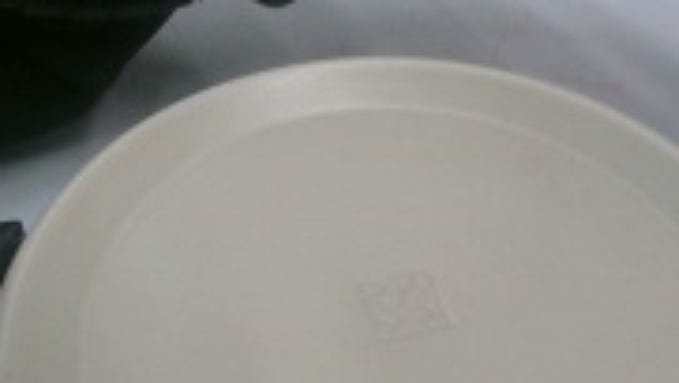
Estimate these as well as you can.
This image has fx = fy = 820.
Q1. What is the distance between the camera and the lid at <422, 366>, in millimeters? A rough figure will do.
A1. Around 73 millimeters.

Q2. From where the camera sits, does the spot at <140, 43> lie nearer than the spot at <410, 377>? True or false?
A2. False

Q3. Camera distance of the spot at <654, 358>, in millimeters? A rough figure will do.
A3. Its depth is about 74 millimeters.

